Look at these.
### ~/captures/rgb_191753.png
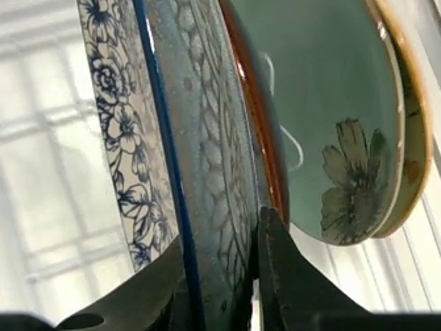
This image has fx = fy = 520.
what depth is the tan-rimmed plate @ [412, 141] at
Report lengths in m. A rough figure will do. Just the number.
0.25
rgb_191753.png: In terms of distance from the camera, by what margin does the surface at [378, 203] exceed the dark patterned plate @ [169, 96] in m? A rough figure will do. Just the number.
0.17
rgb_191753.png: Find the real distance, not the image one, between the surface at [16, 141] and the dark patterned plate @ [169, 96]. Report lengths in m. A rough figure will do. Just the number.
0.34
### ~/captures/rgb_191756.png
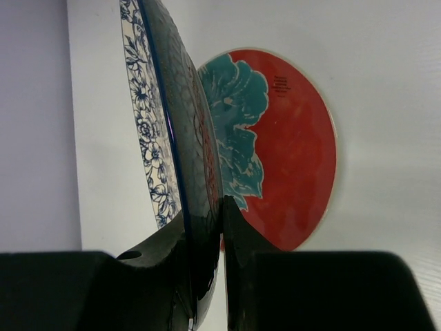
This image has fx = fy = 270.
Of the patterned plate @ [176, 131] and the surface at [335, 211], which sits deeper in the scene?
surface at [335, 211]
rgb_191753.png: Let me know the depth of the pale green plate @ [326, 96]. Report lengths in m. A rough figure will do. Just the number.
0.32
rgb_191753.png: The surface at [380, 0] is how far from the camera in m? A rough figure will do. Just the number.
0.24
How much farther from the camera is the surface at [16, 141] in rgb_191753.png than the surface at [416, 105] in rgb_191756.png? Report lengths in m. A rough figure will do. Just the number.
0.22
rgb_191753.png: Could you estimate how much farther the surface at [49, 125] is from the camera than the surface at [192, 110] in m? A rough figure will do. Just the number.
0.31
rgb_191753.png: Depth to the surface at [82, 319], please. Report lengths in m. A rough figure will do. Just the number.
0.08
